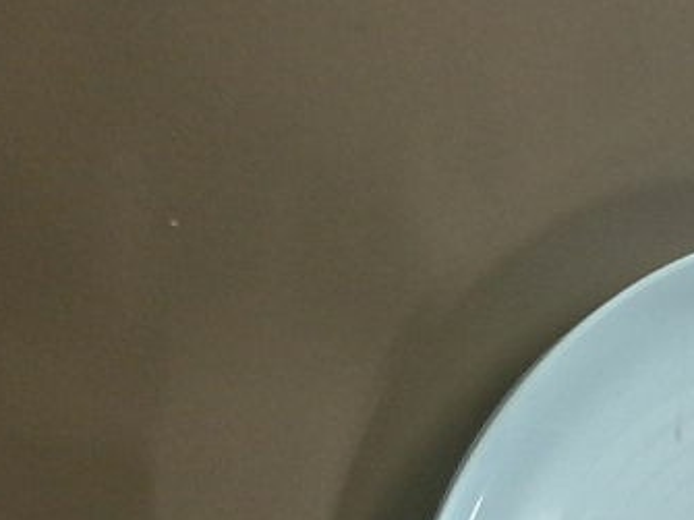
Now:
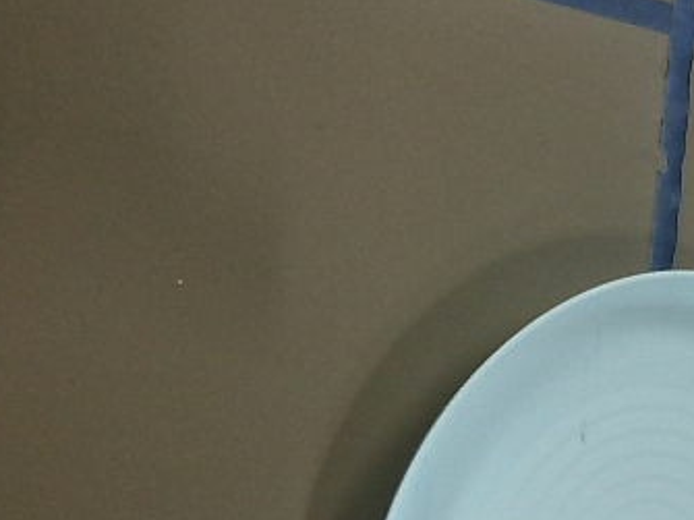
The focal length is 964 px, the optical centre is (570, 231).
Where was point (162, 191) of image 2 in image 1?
[150, 103]
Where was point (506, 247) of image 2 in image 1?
[592, 192]
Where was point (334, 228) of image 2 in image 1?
[374, 160]
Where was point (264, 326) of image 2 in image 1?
[281, 283]
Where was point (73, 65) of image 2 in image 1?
out of view
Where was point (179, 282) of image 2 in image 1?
[171, 223]
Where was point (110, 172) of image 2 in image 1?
[81, 76]
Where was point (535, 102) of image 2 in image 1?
[635, 7]
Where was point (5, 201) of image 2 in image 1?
out of view
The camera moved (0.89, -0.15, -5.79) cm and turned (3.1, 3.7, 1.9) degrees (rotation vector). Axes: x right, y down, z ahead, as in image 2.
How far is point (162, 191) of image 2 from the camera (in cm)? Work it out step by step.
Same point in image 1: (150, 103)
Lens distortion: small
Without the rotation = (150, 103) rotated by (-3.1, -3.7, -1.9) degrees = (73, 168)
Shift in x = 73 - 162 = -89 px
Pixels from centre = 73 - 570 = -497 px
Depth = (focal length * move right - pixels from centre * move ahead) / shift = (964 * 0.89 - (-497) * (-5.79)) / (-89) = (857.96 - 2877.63) / (-89) = -2019.67 / (-89) = 22.7 cm
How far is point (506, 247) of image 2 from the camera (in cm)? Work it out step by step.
Same point in image 1: (592, 192)
Lens distortion: small
Without the rotation = (592, 192) rotated by (-3.1, -3.7, -1.9) degrees = (529, 245)
Shift in x = 529 - 506 = 23 px
Pixels from centre = 529 - 570 = -41 px
Depth = (focal length * move right - pixels from centre * move ahead) / shift = (964 * 0.89 - (-41) * (-5.79)) / 23 = (857.96 - 237.39) / 23 = 620.57 / 23 = 27.0 cm
